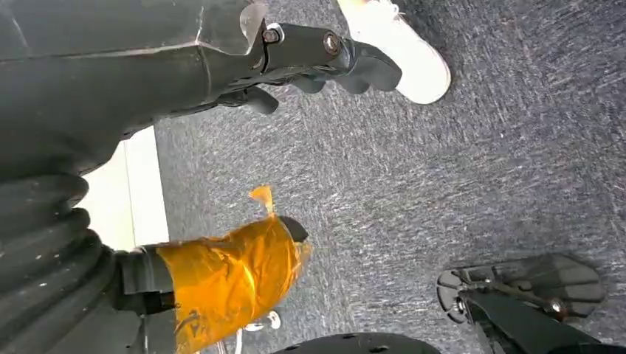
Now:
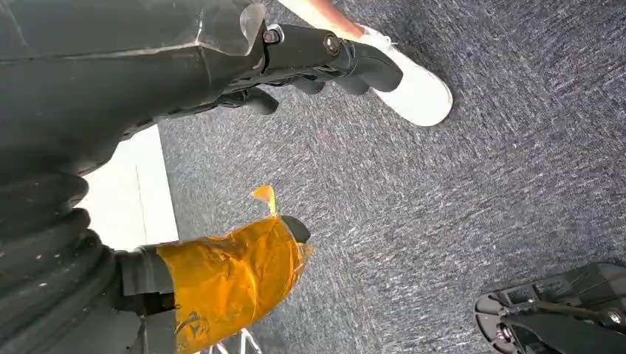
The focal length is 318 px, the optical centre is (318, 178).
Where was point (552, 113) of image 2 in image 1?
[543, 108]
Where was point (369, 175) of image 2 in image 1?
[357, 144]
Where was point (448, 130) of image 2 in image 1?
[441, 111]
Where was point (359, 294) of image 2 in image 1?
[333, 256]
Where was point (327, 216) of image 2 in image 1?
[311, 179]
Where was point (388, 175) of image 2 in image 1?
[376, 147]
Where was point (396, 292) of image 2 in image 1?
[368, 258]
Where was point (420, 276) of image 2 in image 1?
[392, 247]
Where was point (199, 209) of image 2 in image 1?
[184, 156]
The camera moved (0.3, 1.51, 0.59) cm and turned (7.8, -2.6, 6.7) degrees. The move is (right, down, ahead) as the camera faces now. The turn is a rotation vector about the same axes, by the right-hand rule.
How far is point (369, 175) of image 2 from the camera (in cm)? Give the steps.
In image 1: (357, 144)
Lens distortion: small
Without the rotation = (357, 144) rotated by (-7.8, 2.6, -6.7) degrees = (370, 182)
Disparity in y = 182 − 175 = 7 px, too small to triangulate
Estimated depth ≈ 64.0 cm
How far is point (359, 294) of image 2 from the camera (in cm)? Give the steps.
In image 1: (333, 256)
Lens distortion: small
Without the rotation = (333, 256) rotated by (-7.8, 2.6, -6.7) degrees = (361, 301)
Disparity in y = 301 − 294 = 7 px, too small to triangulate
Estimated depth ≈ 64.6 cm
